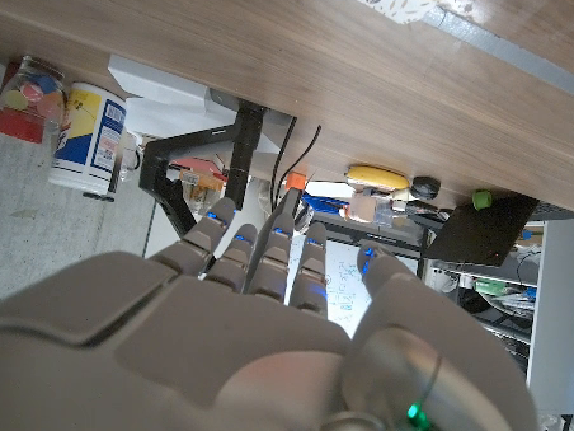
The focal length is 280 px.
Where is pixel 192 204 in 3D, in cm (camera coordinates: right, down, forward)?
(-45.8, -5.0, 146.6)

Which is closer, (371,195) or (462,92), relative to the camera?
(462,92)

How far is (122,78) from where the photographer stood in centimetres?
49.9

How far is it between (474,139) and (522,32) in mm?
209

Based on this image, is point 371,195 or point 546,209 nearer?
point 546,209

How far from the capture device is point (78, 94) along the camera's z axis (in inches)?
26.93

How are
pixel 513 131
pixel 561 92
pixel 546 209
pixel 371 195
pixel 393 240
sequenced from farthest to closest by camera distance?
pixel 393 240, pixel 371 195, pixel 546 209, pixel 513 131, pixel 561 92

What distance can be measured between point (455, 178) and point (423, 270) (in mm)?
1721

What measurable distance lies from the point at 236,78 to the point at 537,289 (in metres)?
1.79

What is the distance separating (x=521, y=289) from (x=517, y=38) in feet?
6.44

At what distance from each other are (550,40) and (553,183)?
15.74 inches

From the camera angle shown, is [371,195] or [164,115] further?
[371,195]

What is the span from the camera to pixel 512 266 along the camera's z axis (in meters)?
1.72

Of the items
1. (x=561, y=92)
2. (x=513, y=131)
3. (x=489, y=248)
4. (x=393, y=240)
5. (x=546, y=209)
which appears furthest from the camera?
(x=393, y=240)

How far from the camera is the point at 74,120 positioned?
0.68 meters

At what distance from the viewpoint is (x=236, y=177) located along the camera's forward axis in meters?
0.51

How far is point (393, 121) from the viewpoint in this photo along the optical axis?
1.390 ft

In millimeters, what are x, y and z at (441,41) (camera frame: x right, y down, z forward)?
(150, -155, 261)

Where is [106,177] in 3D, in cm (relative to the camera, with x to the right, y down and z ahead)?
(-41.5, -8.0, 71.5)

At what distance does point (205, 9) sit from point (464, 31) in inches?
10.04

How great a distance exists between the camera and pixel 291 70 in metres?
0.37

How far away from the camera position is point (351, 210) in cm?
108.3

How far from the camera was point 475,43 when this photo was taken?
253 millimetres
